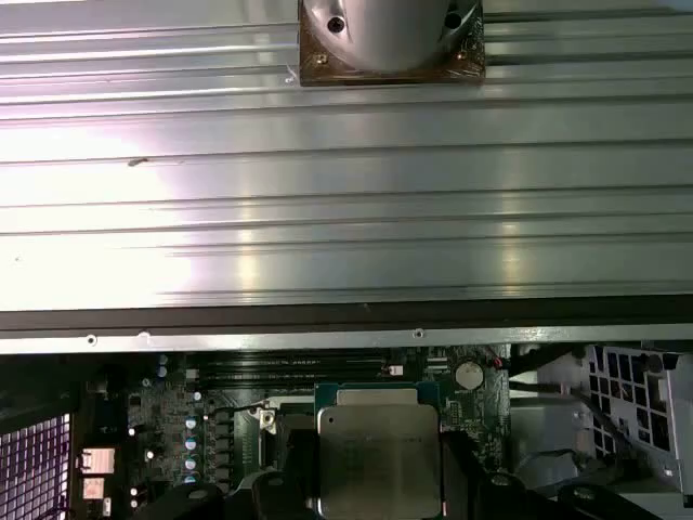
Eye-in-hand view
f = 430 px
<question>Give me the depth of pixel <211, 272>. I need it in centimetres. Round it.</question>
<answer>36</answer>
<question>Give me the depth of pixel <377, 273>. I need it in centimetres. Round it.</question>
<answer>36</answer>
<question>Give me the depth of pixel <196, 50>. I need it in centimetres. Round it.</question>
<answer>38</answer>
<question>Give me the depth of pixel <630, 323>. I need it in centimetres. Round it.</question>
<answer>17</answer>
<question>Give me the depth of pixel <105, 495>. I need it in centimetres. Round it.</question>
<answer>29</answer>
